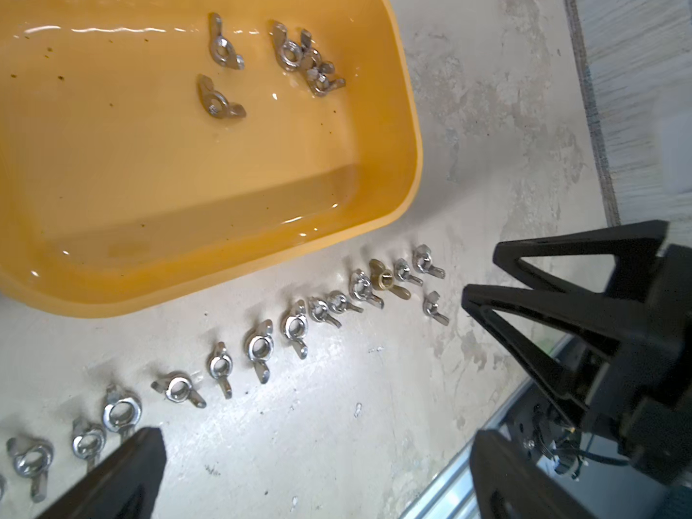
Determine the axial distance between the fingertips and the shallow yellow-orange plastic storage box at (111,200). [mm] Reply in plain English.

Only counting the approach direction, the shallow yellow-orange plastic storage box at (111,200) is forward of the fingertip plane by 124 millimeters.

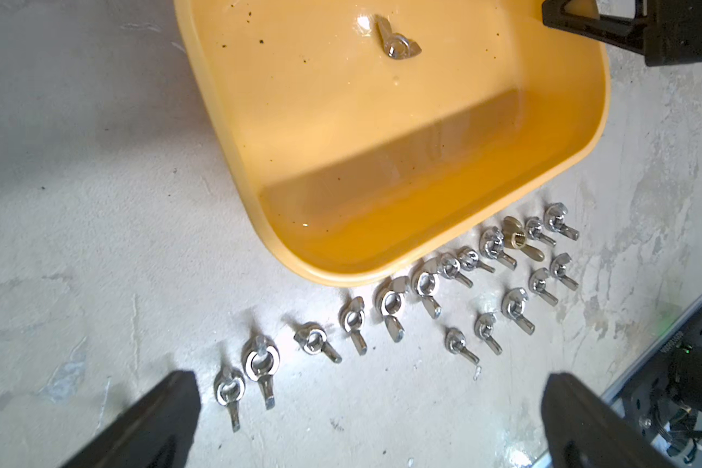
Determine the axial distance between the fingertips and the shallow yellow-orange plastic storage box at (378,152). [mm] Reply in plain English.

Only counting the approach direction, the shallow yellow-orange plastic storage box at (378,152) is forward of the fingertip plane by 161 millimeters.

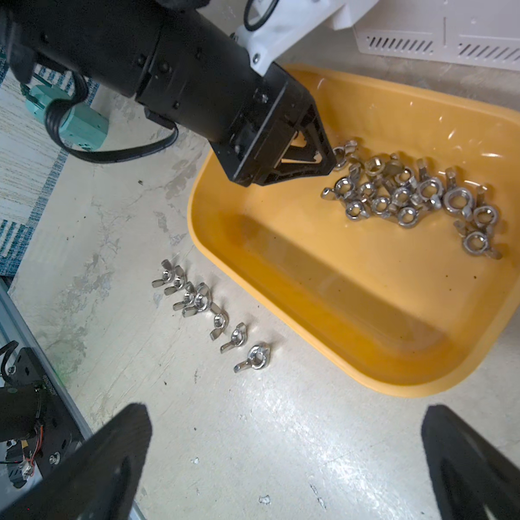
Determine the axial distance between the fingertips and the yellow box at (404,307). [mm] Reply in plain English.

Only counting the approach direction, the yellow box at (404,307) is forward of the fingertip plane by 124 millimeters.

